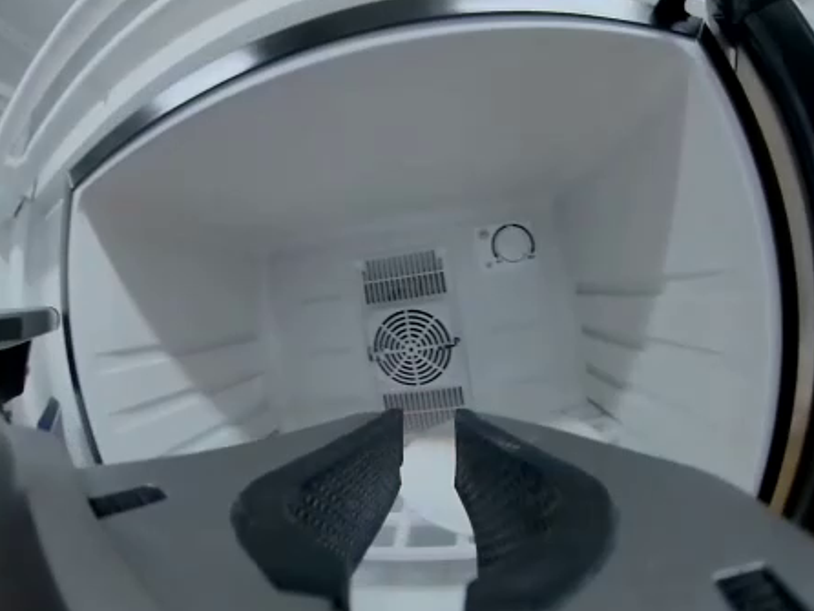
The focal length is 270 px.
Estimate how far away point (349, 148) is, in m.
0.15
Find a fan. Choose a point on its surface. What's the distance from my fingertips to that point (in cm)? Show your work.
Where the fingertips would meet: at (415, 405), depth ≈ 10.7 cm
Fan: at (415, 345), depth ≈ 28.1 cm
Ahead = object depth - fingertip depth = 28.1 - 10.7 = 17.4 cm
Right of the fingertips ≈ -1.1 cm
Down from the fingertips ≈ 2.0 cm
Straight-line distance = √(ahead² + right² + down²) = √(17.4² + (-1.1)² + 2.0²) = 17.5 cm
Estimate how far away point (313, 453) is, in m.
0.07
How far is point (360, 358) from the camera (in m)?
0.29
